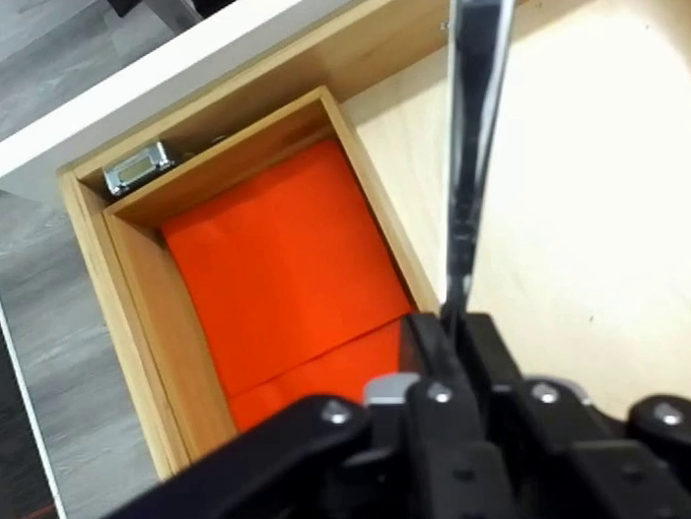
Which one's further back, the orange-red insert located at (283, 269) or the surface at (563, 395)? Seen from the camera, of the orange-red insert located at (283, 269) and the surface at (563, 395) the further one is the orange-red insert located at (283, 269).
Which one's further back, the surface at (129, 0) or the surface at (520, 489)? Seen from the camera, of the surface at (129, 0) and the surface at (520, 489) the further one is the surface at (129, 0).
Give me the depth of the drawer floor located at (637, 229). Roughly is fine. The camera sees the drawer floor located at (637, 229) at a depth of 17in.
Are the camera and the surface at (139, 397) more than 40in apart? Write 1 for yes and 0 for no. 0
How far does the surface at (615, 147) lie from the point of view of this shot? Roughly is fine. The z-distance from the camera to the surface at (615, 147) is 17in.
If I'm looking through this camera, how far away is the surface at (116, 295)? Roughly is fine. The surface at (116, 295) is at a depth of 16in.
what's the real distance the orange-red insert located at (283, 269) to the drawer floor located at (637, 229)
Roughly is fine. In the real scene, the orange-red insert located at (283, 269) and the drawer floor located at (637, 229) are separated by 8in, point to point.
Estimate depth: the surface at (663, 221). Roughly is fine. The estimated depth of the surface at (663, 221) from the camera is 17in.
